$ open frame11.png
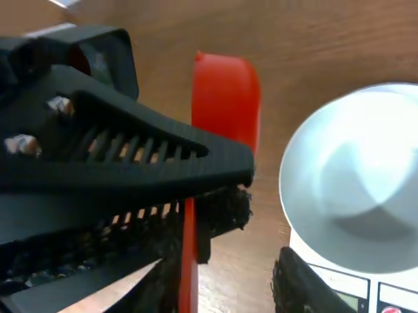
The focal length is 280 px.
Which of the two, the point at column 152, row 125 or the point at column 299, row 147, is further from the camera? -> point at column 299, row 147
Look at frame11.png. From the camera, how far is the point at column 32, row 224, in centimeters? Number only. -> 7.1
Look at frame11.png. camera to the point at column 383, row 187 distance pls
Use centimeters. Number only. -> 20.3
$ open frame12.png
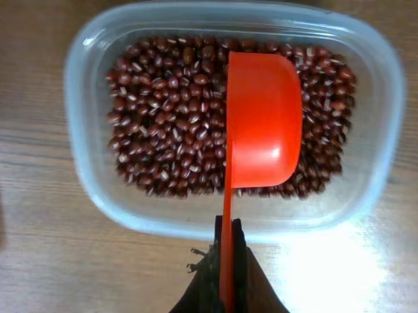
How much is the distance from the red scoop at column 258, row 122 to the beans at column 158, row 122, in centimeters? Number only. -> 6.1
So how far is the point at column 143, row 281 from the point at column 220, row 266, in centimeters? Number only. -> 22.1
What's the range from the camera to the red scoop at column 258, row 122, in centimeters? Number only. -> 12.6
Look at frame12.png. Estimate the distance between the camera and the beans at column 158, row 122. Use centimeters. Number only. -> 16.1
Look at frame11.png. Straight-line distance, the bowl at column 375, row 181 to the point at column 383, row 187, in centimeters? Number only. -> 0.7
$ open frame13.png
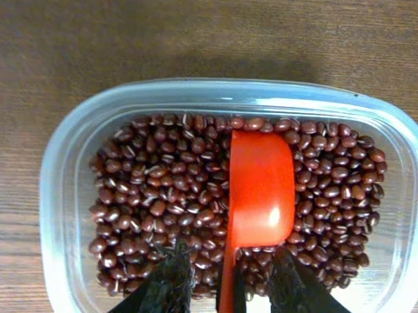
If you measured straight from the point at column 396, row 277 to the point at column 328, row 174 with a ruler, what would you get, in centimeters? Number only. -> 5.6
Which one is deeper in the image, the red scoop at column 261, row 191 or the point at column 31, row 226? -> point at column 31, row 226
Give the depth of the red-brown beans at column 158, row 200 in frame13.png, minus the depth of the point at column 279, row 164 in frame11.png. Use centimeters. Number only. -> -17.7
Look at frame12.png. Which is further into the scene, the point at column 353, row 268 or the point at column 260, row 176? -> point at column 353, row 268
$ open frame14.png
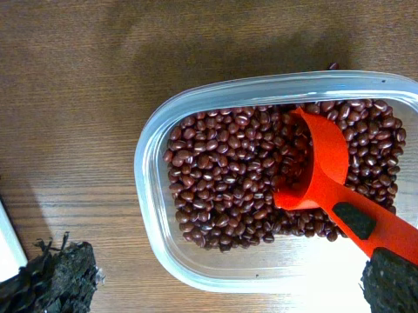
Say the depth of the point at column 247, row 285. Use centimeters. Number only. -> 16.1
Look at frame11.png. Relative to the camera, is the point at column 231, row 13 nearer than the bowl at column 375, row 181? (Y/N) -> N
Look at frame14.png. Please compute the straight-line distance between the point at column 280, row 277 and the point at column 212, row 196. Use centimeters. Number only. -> 6.1
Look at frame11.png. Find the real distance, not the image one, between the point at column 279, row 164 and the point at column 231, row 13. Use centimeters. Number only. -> 23.3
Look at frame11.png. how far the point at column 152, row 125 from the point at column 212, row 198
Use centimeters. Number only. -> 3.3
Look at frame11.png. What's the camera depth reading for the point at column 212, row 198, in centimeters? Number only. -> 10.1
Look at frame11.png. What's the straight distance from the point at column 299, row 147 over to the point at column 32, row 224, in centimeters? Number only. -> 18.8
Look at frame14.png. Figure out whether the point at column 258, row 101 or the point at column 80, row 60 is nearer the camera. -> point at column 258, row 101
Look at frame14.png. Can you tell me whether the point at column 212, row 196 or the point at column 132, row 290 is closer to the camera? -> point at column 212, row 196
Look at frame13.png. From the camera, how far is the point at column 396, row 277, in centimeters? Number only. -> 12.3
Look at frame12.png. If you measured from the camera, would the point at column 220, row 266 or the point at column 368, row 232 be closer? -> point at column 220, row 266
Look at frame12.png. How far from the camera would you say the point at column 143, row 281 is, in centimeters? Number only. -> 27.0
